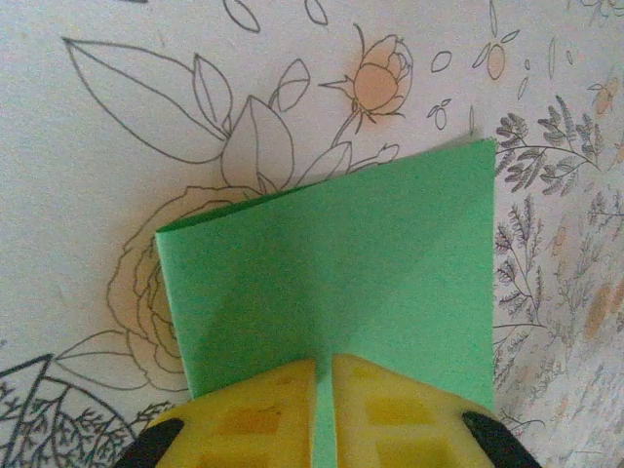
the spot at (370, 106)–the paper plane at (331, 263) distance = 1.4 in
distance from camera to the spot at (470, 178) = 4.4 in
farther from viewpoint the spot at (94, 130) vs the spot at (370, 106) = the spot at (370, 106)
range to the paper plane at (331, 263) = 3.4 in
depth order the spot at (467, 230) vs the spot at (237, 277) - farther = the spot at (467, 230)
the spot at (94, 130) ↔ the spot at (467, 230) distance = 4.0 in
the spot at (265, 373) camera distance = 3.2 in
